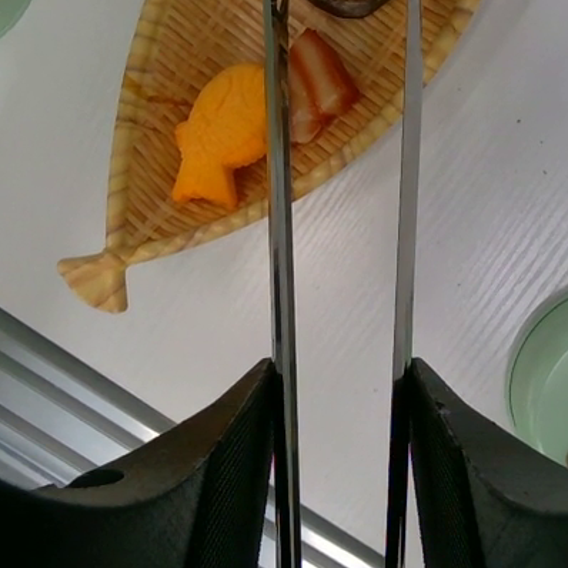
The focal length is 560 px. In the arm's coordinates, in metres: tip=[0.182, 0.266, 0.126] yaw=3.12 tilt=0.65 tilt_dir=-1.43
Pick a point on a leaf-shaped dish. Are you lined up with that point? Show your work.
Leaf-shaped dish: at (200, 23)
Going straight down, the gripper lands at: (372, 276)
Gap right in the image ≈ -0.069 m
Gap up in the image ≈ 0.106 m
Image right, in the arm's axes = (cos(yaw), sin(yaw)) = (cos(3.12), sin(3.12)) = (-1.000, 0.022)
Image up, in the arm's axes = (-sin(yaw), cos(yaw)) = (-0.022, -1.000)
Move = gap right · image right + gap up · image up = -0.069 · (-1.000, 0.022) + 0.106 · (-0.022, -1.000) = (0.067, -0.108) m
Goal = tip + move = (0.182, 0.266) + (0.067, -0.108) = (0.249, 0.158) m
Distance to move = √(0.067² + (-0.108)²) = 0.127 m
Lined up (within 0.02 m)? 0.127 ≥ 0.02, so no
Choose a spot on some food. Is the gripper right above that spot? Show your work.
Food: at (221, 137)
Going straight down, the gripper lands at: (372, 276)
Gap right in the image ≈ -0.057 m
Gap up in the image ≈ 0.061 m
Image right, in the arm's axes = (cos(yaw), sin(yaw)) = (cos(3.12), sin(3.12)) = (-1.000, 0.022)
Image up, in the arm's axes = (-sin(yaw), cos(yaw)) = (-0.022, -1.000)
Move = gap right · image right + gap up · image up = -0.057 · (-1.000, 0.022) + 0.061 · (-0.022, -1.000) = (0.056, -0.062) m
Goal = tip + move = (0.182, 0.266) + (0.056, -0.062) = (0.238, 0.204) m
Distance to move = √(0.056² + (-0.062)²) = 0.084 m
Lined up (within 0.02 m)? 0.084 ≥ 0.02, so no
